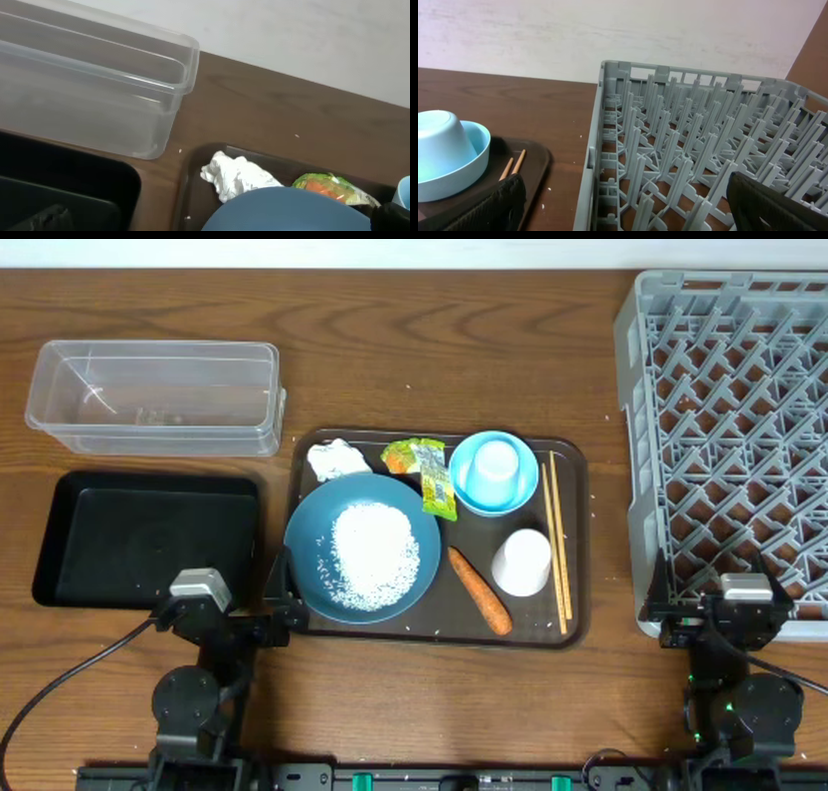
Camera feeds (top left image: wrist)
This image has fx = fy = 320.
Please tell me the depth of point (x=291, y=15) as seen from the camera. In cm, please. It's about 57.2 cm away.
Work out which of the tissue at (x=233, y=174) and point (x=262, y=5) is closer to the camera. Should be the tissue at (x=233, y=174).
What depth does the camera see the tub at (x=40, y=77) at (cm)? Roughly 28.9 cm.
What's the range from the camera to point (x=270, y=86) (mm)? 568 mm or so.
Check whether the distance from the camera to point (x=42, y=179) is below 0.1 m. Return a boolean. False
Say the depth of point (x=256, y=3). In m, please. 0.564 m from the camera.
